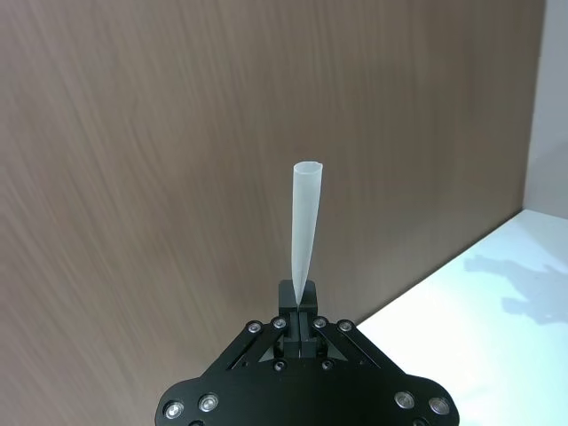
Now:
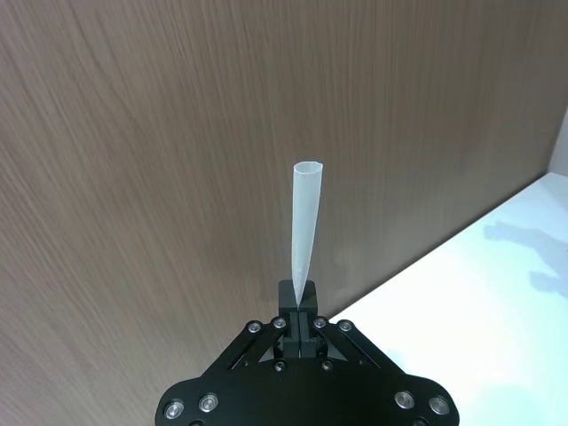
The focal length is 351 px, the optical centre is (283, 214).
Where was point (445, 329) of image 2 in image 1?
[427, 349]
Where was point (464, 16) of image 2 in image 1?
[414, 96]
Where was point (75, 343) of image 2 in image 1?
[124, 357]
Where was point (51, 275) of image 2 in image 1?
[111, 302]
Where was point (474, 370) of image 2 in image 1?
[450, 382]
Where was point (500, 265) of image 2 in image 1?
[477, 293]
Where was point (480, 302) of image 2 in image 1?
[458, 325]
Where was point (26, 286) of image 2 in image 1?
[94, 310]
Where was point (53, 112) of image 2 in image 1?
[120, 190]
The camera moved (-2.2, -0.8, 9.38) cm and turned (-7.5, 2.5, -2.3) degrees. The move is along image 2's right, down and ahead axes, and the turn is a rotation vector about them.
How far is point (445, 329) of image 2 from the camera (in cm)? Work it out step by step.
Match in image 1: (427, 349)
Lens distortion: small
Corrected for the turn = (427, 349) rotated by (7.5, -2.5, 2.3) degrees = (400, 302)
Shift in x = 400 - 445 = -45 px
Pixels from centre = 400 - 283 = 117 px
Depth = (focal length × move right - pixels from centre × move ahead) / shift = (351 × (-2.2) - 117 × 9.38) / (-45) = (-772.2 - 1097.46) / (-45) = -1869.66 / (-45) = 41.5 cm
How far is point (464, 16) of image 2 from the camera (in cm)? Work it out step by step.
Match in image 1: (414, 96)
Lens distortion: small
Corrected for the turn = (414, 96) rotated by (7.5, -2.5, 2.3) degrees = (409, 50)
Shift in x = 409 - 464 = -55 px
Pixels from centre = 409 - 283 = 126 px
Depth = (focal length × move right - pixels from centre × move ahead) / shift = (351 × (-2.2) - 126 × 9.38) / (-55) = (-772.2 - 1181.88) / (-55) = -1954.08 / (-55) = 35.5 cm
